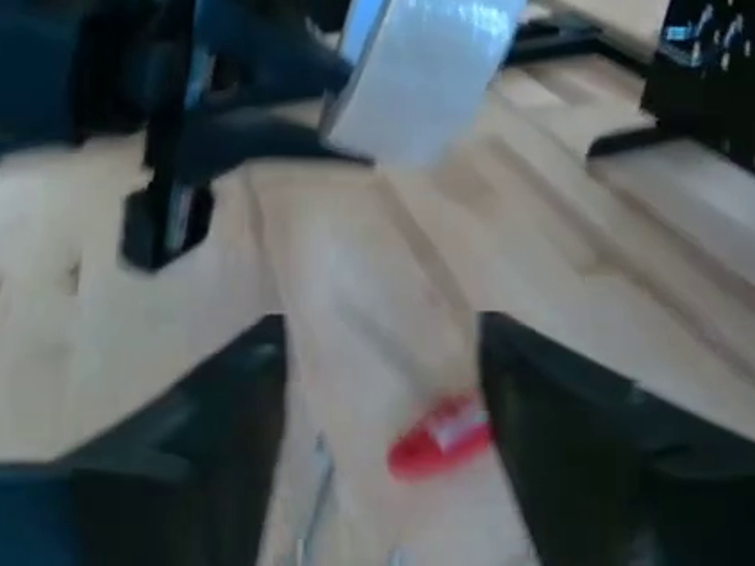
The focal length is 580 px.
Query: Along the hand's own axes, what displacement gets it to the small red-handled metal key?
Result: 4.0 cm right, then 11.5 cm down, then 11.8 cm forward.
